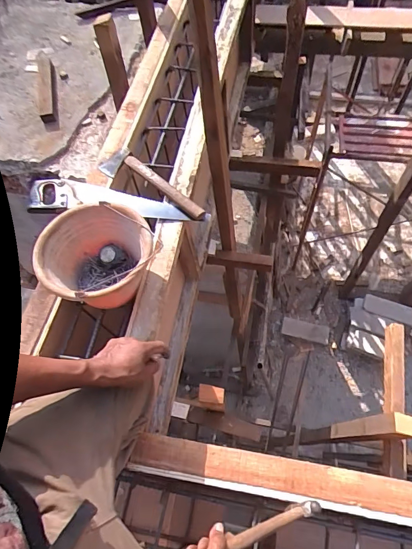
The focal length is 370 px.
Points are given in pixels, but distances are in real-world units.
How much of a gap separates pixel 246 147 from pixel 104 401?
6.841 feet

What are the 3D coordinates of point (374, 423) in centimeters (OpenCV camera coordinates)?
(46.0, 40.5, 101.4)

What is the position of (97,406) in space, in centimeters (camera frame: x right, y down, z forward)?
(-17.7, 21.6, 60.8)

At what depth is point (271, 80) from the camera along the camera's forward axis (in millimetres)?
1784

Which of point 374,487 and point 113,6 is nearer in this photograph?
point 374,487

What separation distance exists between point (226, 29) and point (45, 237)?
980mm

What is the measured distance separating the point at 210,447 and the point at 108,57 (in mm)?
1321

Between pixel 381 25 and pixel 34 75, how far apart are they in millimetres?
1670

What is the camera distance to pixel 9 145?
168.9 cm

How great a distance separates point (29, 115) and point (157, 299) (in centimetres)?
139.7

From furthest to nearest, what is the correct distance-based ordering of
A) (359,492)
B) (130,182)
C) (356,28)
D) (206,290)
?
(206,290), (356,28), (130,182), (359,492)

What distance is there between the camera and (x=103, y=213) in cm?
86.9

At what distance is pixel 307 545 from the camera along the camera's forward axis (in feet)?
3.072

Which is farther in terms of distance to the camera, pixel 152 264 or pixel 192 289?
pixel 192 289

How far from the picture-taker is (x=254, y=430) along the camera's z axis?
3.591 ft

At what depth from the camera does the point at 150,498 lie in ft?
3.380

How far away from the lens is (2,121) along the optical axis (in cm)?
173.4

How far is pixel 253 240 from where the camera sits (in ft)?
6.779

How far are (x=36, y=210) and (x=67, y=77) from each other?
121.4 cm

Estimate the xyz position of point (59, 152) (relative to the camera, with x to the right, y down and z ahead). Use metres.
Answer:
(-0.652, -0.541, 1.656)

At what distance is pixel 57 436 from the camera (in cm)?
55.4

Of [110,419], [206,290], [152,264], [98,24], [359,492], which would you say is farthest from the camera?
[206,290]

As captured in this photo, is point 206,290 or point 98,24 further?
point 206,290
